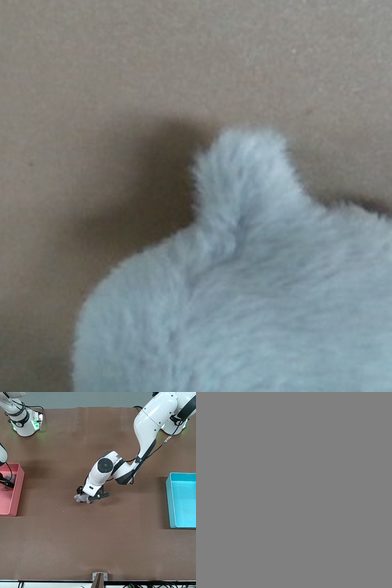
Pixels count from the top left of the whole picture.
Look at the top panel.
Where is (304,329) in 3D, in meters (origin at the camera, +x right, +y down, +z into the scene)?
(0.019, 0.024, 0.124)

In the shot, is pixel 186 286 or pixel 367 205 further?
pixel 367 205

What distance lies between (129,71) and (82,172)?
0.084ft

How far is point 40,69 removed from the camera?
158 mm

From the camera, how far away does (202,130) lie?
0.167 metres

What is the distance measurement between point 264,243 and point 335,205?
0.052 metres

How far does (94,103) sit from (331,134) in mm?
58

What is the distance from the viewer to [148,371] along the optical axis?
123mm

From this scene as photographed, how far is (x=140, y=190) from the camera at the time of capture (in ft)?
0.551

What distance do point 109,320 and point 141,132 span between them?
5.1 cm

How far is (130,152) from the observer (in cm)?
16.5

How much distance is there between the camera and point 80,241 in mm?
169

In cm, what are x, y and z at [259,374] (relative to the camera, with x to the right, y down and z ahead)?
(1.1, 3.1, 12.2)

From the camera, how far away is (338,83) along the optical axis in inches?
6.70

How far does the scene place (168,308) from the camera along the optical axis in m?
0.126

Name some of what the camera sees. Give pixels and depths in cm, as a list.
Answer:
- grey plush [282,356]: 12.3 cm

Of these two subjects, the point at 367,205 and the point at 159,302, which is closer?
the point at 159,302
